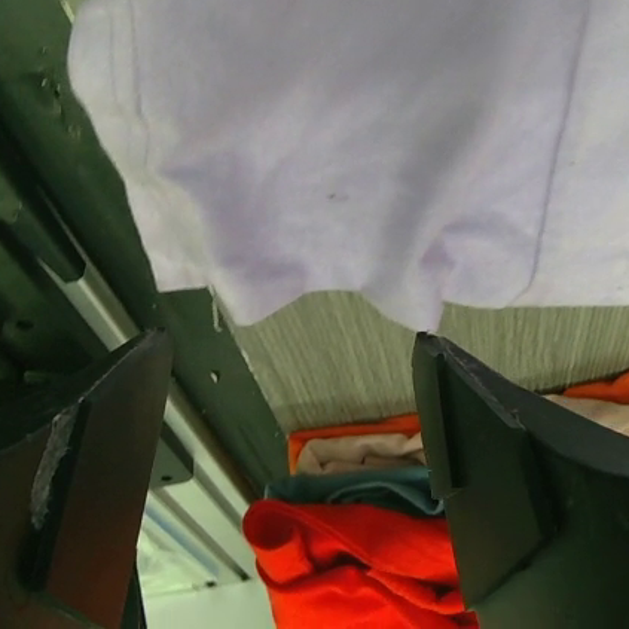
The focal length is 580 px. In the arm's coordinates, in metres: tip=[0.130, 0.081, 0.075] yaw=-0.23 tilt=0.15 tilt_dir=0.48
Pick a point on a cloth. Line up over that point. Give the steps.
Cloth: at (339, 565)
Spot straight below the gripper: (274, 187)
Offset right in the image: about 0.022 m
Offset up in the image: about -0.189 m
Image right, in the arm's axes = (cos(yaw), sin(yaw)) = (cos(-0.23), sin(-0.23)) = (0.974, -0.228)
Image up, in the arm's axes = (-sin(yaw), cos(yaw)) = (0.228, 0.974)
Move = offset right * image right + offset up * image up = 0.022 * (0.974, -0.228) + (-0.189) * (0.228, 0.974) = (-0.022, -0.189) m
Goal = tip + move = (0.130, 0.081) + (-0.022, -0.189) = (0.108, -0.108) m
Distance to move = sqrt((-0.022)^2 + (-0.189)^2) = 0.190 m
Lined up already (within 0.02 m)? 0.190 >= 0.02, so no
